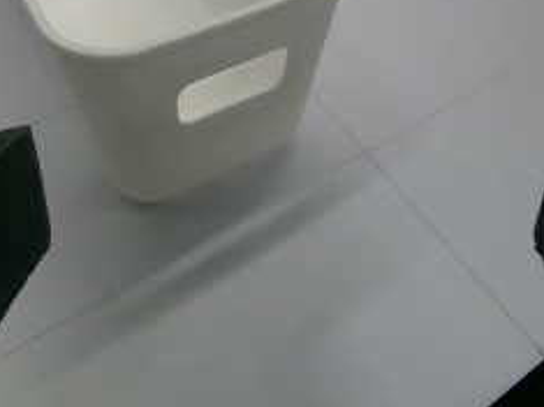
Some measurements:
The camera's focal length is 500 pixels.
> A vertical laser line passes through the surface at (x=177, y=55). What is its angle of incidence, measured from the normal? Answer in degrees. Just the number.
84
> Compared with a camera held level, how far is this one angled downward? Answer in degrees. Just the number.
61
